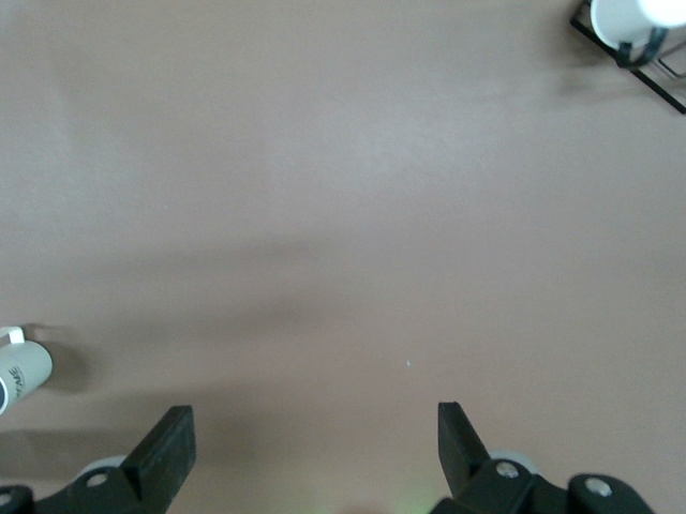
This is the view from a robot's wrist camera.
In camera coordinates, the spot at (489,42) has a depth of 572 millimeters.
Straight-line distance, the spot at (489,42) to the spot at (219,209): 449 millimeters.
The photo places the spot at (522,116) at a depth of 590 millimeters.
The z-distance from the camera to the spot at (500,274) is 631 millimeters.
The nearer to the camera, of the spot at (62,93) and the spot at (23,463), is the spot at (62,93).
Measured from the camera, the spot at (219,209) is 607 millimeters away.
